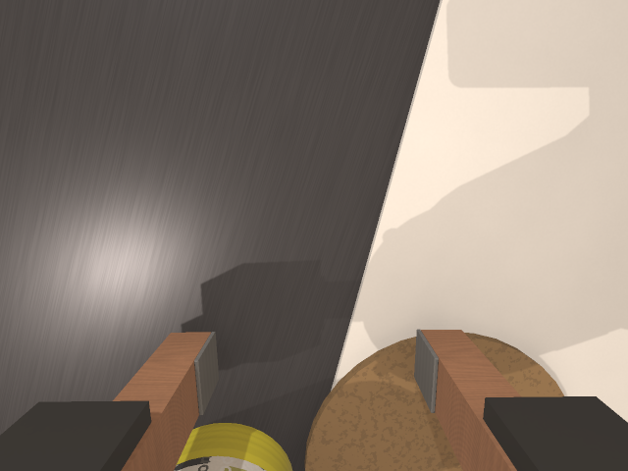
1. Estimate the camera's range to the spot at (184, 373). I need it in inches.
3.6 in or so.
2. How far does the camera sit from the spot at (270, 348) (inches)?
I'd estimate 4.7 in.
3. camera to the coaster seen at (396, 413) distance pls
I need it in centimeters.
It's roughly 12.0 cm from the lens.
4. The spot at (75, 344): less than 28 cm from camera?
yes
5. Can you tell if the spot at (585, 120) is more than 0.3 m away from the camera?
no
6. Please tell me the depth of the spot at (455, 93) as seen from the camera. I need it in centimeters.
10.6 cm, roughly.
